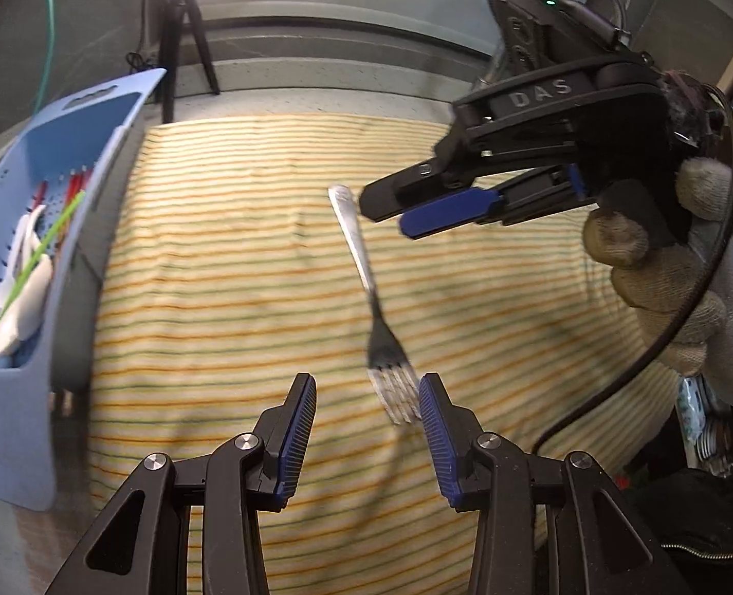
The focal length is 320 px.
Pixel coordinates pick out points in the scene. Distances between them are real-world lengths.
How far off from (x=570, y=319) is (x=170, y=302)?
0.281m

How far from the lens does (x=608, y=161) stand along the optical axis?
0.313ft

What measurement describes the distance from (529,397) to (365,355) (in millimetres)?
107

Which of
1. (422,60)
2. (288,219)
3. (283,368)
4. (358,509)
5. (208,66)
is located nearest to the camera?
(358,509)

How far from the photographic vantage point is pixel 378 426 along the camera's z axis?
0.148m

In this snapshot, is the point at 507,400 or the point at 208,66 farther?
the point at 208,66

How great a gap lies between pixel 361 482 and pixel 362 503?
0.035 ft

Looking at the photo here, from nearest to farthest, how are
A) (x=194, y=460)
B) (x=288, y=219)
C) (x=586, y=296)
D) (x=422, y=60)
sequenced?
1. (x=194, y=460)
2. (x=288, y=219)
3. (x=586, y=296)
4. (x=422, y=60)

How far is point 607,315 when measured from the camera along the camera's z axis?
0.230 metres

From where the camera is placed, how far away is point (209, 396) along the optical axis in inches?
5.36

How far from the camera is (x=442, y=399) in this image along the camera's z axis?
10.0 centimetres

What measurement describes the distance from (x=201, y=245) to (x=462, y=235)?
18.8 centimetres

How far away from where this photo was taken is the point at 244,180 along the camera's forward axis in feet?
0.711

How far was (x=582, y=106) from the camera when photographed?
6.6 centimetres

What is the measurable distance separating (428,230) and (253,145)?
0.177 metres

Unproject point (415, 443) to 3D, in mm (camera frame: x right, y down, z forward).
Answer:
(25, 74, 148)

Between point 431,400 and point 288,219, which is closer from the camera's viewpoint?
point 431,400

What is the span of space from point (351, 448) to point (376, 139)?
10.50 inches

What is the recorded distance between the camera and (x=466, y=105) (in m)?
0.085

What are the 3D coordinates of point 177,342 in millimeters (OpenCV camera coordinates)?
(-101, 24, 146)

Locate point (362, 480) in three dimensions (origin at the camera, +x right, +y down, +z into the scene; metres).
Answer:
(-0.002, 0.087, 0.133)

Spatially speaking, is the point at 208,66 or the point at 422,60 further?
the point at 422,60

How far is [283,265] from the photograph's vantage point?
18.8 cm
